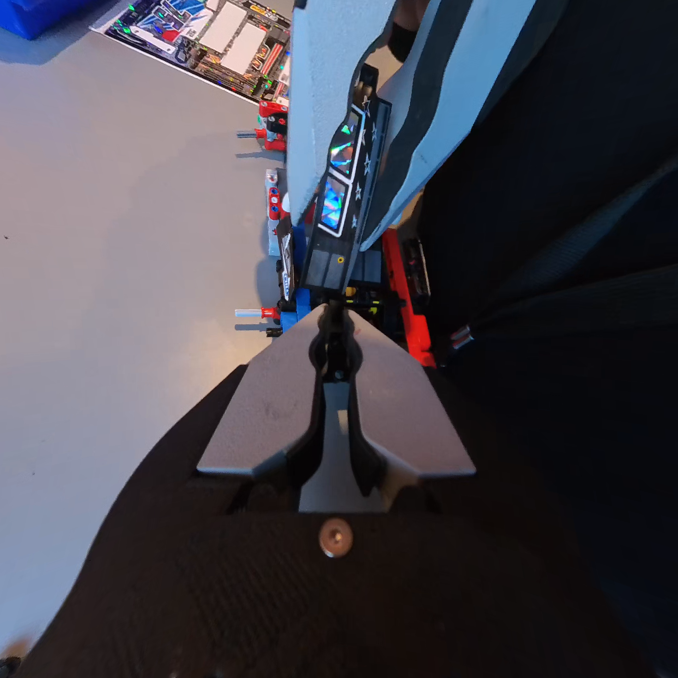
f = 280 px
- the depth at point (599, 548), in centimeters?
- 12.2 cm
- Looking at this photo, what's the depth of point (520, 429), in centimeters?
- 14.0 cm
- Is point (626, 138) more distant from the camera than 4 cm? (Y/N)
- Y
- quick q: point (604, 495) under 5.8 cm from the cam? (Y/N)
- N
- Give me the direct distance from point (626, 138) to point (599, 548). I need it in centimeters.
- 16.3 cm
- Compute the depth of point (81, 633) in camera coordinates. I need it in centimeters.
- 4.2 cm
